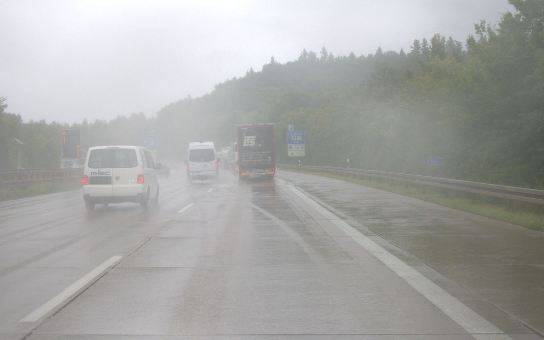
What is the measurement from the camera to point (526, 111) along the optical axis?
3880 cm

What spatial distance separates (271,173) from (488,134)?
23783 mm

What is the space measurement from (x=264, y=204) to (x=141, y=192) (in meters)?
40.0

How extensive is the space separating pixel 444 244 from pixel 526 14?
1026 centimetres

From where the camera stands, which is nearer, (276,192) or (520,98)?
(520,98)

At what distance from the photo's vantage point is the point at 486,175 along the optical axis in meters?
42.8

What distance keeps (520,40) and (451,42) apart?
2797 cm

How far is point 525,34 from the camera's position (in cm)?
4003

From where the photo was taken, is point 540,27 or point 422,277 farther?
point 540,27

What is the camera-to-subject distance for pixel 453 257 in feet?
117

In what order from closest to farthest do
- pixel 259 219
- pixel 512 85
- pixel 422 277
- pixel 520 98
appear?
pixel 422 277
pixel 520 98
pixel 512 85
pixel 259 219

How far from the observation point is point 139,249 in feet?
89.5

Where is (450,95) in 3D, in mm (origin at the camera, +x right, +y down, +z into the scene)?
(11103, -4379, 59783)

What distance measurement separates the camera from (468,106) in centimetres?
4958

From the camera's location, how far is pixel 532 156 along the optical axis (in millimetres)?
37719

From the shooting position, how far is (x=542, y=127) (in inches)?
1366

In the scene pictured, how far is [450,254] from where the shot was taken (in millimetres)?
35878

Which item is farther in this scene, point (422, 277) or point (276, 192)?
point (276, 192)

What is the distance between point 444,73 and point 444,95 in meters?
4.20

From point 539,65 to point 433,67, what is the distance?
3245 centimetres

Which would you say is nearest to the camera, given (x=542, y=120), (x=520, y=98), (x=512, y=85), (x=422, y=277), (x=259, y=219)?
(x=422, y=277)

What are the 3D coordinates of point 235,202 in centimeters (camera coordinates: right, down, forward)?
(-243, 247, 6699)

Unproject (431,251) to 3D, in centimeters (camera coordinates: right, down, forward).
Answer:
(594, 310, 3582)
